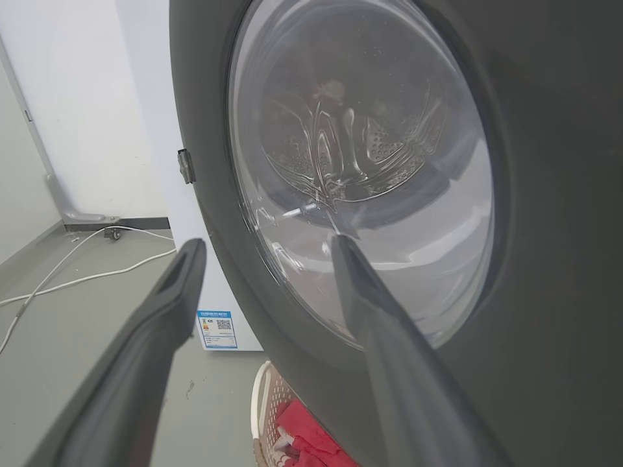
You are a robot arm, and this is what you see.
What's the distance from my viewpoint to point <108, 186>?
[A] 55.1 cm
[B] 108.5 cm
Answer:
[B]
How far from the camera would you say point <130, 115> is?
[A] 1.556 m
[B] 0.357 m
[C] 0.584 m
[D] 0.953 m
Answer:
[D]
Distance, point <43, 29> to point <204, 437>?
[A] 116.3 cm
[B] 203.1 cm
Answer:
[A]
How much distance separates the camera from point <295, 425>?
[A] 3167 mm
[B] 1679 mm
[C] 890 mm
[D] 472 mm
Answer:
[D]
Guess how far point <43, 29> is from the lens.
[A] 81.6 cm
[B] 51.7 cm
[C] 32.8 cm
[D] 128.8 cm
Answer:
[A]
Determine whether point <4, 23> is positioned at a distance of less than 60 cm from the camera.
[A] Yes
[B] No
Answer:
[B]
